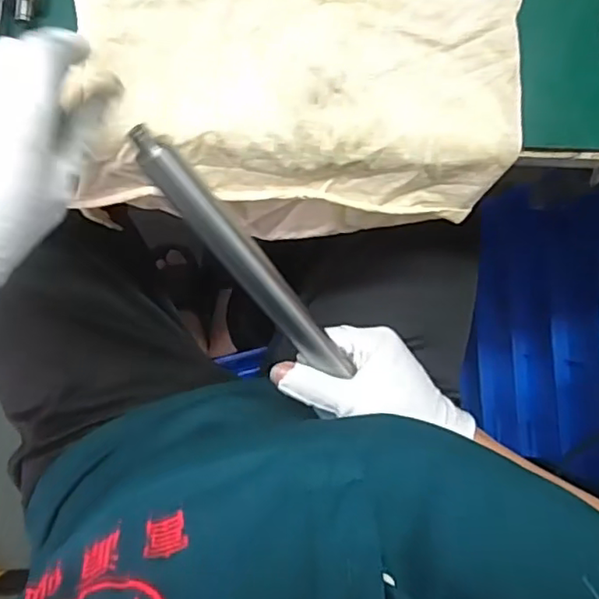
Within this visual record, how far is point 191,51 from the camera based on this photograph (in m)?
0.308

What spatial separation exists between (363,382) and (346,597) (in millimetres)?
159

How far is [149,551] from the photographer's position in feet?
0.745

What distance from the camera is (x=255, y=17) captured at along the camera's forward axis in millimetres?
313

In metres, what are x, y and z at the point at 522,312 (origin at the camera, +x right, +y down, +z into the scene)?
(0.309, 0.015, 0.876)

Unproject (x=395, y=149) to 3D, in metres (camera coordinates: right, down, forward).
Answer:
(0.052, -0.083, 0.329)

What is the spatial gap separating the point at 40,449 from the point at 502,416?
2.366 ft

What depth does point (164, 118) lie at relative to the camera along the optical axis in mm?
303

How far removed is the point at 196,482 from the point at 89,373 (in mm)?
233

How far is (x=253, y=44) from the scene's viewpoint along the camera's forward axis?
1.036 ft

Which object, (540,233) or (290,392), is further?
(540,233)

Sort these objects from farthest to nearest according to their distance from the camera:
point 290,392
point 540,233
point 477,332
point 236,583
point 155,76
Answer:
point 477,332 → point 540,233 → point 290,392 → point 155,76 → point 236,583

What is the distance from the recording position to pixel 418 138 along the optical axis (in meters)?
0.331

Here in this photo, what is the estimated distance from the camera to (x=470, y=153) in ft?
1.109

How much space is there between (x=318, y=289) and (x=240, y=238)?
261mm

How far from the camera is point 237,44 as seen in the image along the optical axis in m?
0.314

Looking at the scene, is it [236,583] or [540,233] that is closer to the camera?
[236,583]

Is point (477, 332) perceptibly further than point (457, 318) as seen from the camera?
Yes

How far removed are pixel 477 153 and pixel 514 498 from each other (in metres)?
0.181

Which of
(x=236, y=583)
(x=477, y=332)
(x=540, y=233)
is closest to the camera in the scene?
(x=236, y=583)

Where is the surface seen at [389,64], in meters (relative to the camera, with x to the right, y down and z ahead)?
(0.050, -0.130, 0.324)

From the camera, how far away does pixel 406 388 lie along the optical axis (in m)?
0.364

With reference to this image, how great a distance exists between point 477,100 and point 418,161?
0.150 ft
